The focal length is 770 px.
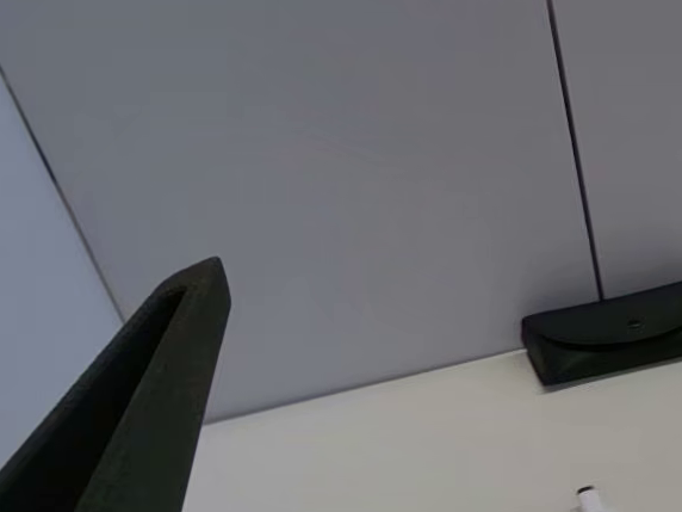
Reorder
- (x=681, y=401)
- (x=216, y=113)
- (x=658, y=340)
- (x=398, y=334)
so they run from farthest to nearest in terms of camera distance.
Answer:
(x=398, y=334) > (x=216, y=113) > (x=658, y=340) > (x=681, y=401)

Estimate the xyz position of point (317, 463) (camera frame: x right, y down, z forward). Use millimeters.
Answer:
(-17, 167, 618)

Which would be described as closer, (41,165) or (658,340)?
(658,340)

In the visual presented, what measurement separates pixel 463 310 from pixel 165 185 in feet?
0.872

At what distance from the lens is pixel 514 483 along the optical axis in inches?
20.13

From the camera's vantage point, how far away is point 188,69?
61.1 centimetres

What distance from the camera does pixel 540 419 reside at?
568mm

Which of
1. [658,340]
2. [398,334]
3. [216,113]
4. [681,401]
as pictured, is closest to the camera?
[681,401]

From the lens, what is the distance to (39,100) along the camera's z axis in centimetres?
63.2

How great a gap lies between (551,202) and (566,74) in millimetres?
103

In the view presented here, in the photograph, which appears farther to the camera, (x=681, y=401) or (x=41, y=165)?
(x=41, y=165)

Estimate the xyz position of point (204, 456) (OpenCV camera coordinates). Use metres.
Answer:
(-0.116, 0.176, 0.686)

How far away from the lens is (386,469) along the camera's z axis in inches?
22.69

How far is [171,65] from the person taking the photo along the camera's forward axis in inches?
24.05

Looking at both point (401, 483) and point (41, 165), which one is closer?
point (401, 483)

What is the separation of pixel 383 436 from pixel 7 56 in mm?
400

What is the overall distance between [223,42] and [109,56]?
3.36 inches

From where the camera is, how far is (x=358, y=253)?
0.656m

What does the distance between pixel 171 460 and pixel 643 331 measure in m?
0.556

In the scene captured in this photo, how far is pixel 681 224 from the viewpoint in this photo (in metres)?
0.619

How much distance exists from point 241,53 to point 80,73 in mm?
121

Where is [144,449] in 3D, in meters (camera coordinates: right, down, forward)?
(-0.021, 0.022, 0.089)

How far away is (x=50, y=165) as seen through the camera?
651mm
